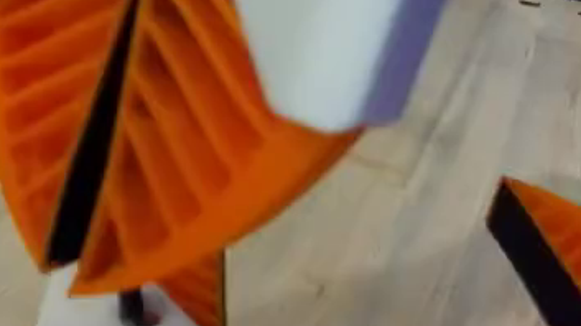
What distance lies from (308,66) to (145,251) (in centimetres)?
5.2

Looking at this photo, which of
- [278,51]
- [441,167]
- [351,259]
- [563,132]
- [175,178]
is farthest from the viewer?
[563,132]

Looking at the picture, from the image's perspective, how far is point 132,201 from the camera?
118 mm

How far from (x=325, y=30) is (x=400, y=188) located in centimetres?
40.8

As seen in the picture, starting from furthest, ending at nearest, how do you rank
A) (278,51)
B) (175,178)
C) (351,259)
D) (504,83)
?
(504,83) > (351,259) > (175,178) > (278,51)

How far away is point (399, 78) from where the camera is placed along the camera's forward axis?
0.098 metres

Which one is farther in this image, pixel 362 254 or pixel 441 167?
pixel 441 167

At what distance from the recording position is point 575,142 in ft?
1.906

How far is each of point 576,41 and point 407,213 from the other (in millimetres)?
457

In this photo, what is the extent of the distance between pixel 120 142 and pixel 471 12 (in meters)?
0.787

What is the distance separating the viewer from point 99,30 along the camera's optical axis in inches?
4.69

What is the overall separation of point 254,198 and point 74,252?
0.052 m

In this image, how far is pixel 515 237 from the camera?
16.0cm

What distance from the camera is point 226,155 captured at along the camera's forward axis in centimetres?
10.8

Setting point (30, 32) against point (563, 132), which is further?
point (563, 132)

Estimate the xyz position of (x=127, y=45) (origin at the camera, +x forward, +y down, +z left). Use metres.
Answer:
(0.116, -0.023, 0.032)

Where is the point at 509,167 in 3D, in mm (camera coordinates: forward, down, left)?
(533, 4, -182)

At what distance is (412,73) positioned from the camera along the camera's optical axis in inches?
3.98

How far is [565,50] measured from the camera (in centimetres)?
76.2

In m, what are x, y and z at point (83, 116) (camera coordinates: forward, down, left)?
(0.120, -0.010, 0.043)

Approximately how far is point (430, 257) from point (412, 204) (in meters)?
0.056

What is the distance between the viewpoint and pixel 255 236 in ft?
1.368

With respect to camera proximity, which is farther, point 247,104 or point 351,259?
point 351,259
